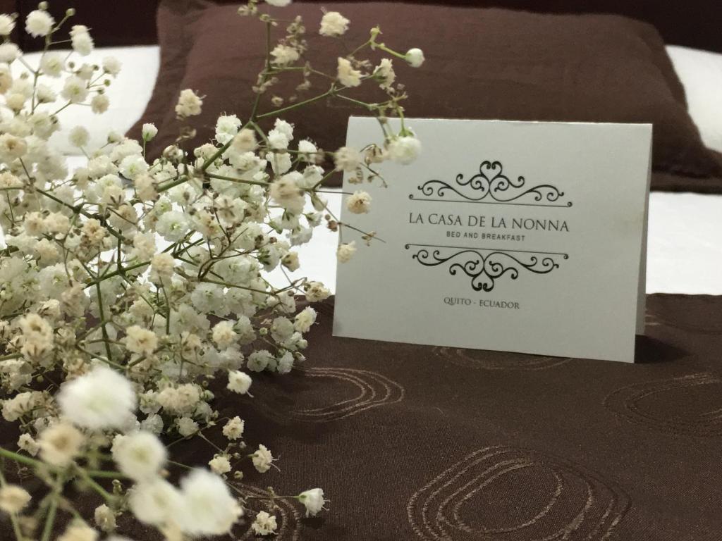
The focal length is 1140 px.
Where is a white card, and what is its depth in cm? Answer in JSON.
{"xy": [503, 239], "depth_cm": 38.3}
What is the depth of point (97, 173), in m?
0.320
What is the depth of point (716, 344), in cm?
37.7
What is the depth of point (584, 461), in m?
0.300
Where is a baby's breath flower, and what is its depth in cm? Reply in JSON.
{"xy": [98, 399], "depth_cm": 20.4}
